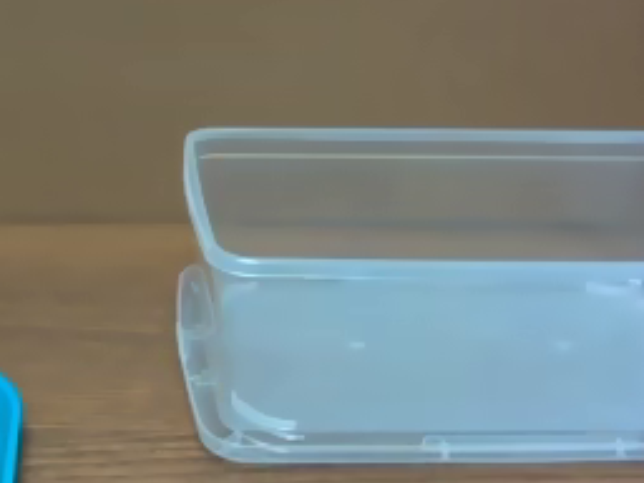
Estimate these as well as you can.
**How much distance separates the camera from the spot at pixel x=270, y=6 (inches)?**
roughly 22.8 in

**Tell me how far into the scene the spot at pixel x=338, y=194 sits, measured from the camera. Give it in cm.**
roughly 52.0 cm

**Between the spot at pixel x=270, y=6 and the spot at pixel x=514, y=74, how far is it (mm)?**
roughly 188 mm

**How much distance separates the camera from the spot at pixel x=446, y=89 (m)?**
roughly 0.635 m

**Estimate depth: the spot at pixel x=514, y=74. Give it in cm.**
roughly 64.2 cm

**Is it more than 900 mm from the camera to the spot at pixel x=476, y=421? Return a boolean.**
false

